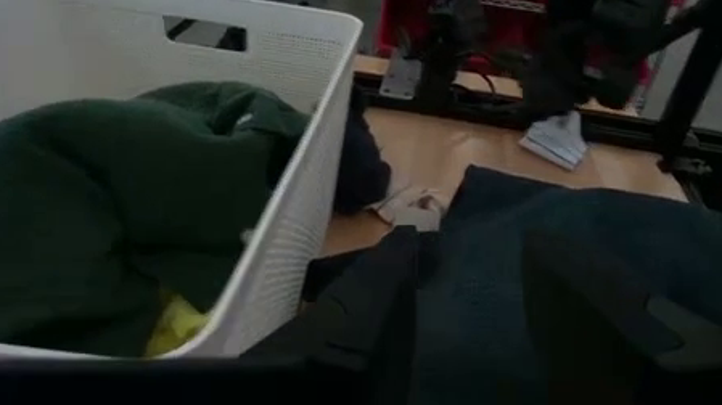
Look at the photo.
To avoid the forest green garment seen at (x=89, y=201), the gripper should sidestep right.
The yellow cloth seen at (x=182, y=322) is the target; the vertical direction the forest green garment seen at (x=89, y=201) needs to travel in the image is down.
to get centred horizontally in the frame, the yellow cloth seen at (x=182, y=322) needs to go right.
